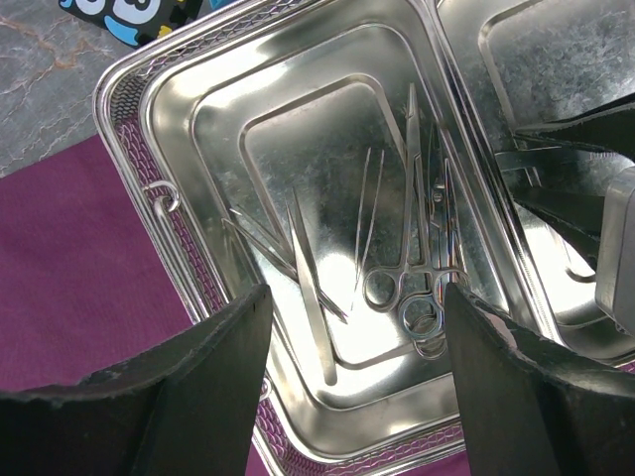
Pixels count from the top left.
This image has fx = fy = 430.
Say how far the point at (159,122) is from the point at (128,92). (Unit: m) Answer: 0.024 meters
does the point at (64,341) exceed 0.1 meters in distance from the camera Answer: Yep
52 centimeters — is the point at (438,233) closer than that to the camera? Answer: Yep
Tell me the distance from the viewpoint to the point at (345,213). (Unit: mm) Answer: 272 millimeters
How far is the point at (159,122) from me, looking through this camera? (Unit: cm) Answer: 24.3 centimeters
